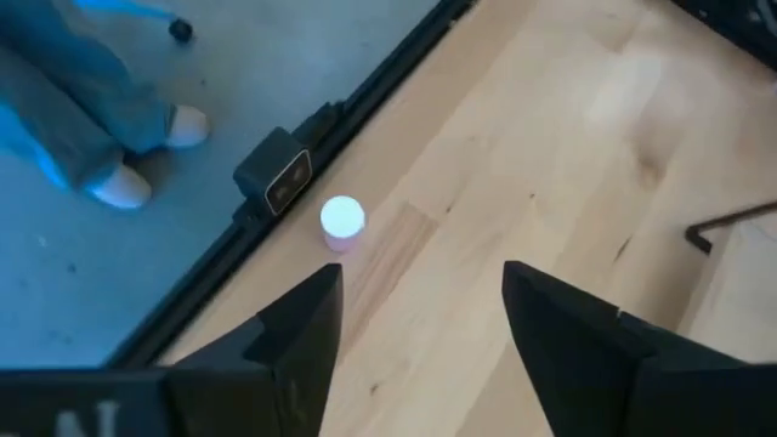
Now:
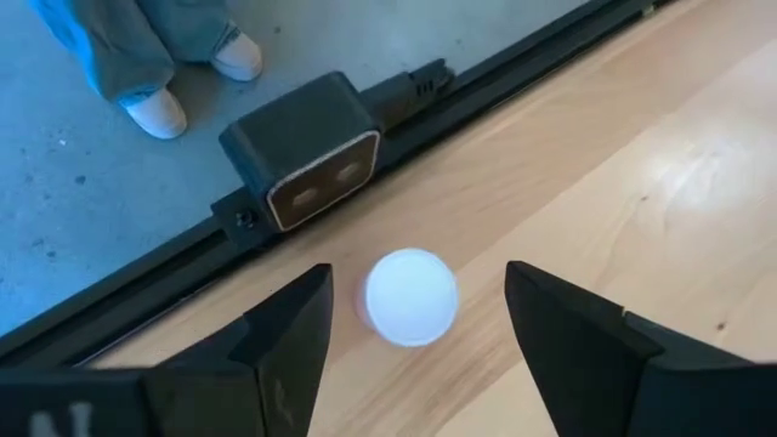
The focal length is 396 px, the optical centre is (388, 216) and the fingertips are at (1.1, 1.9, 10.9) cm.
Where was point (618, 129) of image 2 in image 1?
[447, 103]
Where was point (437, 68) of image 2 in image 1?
[327, 108]
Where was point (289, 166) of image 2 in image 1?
[270, 178]
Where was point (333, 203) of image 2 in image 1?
[296, 193]
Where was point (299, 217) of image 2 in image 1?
[282, 205]
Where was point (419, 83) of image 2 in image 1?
[322, 117]
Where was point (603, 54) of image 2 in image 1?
[429, 60]
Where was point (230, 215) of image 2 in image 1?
[244, 218]
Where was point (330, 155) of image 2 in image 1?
[288, 168]
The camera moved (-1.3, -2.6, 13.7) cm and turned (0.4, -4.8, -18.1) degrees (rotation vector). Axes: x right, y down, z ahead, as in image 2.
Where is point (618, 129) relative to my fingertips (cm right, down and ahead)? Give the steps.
In image 1: (447, 103)
Lens distortion: small
Without the rotation = (447, 103) rotated by (-0.4, 4.8, 18.1) degrees = (513, 133)
Disparity in x = 513 - 618 = -105 px
Pixels from centre = 513 - 388 = 125 px
Depth = (focal length · move right - pixels from centre · move ahead) / disparity = (396 · (-1.3) - 125 · 13.7) / (-105) = (-514.8 - 1712.5) / (-105) = -2227.3 / (-105) = 21.2 cm
Right of the camera ≈ 12.5 cm
Down from the camera ≈ -4.7 cm
From the fingertips = (right, down, depth) - fingertips = (12.5, -4.7, 21.2) - (1.1, 1.9, 10.9) = (11.4, -6.6, 10.3) cm
Would the fingertips close on that exact spot? no
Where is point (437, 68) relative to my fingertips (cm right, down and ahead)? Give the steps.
In image 1: (327, 108)
Lens distortion: small
Without the rotation = (327, 108) rotated by (-0.4, 4.8, 18.1) degrees = (396, 103)
Disparity in x = 396 - 437 = -41 px
Pixels from centre = 396 - 388 = 8 px
Depth = (focal length · move right - pixels from centre · move ahead) / disparity = (396 · (-1.3) - 8 · 13.7) / (-41) = (-514.8 - 109.6) / (-41) = -624.4 / (-41) = 15.2 cm
Right of the camera = (x - centre x) · depth / focal length = (437 - 388) · 15.2 / 396 = 1.9 cm
Down from the camera = (y - centre y) · depth / focal length = (68 - 216) · 15.2 / 396 = -5.7 cm
From the fingertips = (right, down, depth) - fingertips = (1.9, -5.7, 15.2) - (1.1, 1.9, 10.9) = (0.8, -7.6, 4.3) cm
Would the fingertips close on that exact spot? no
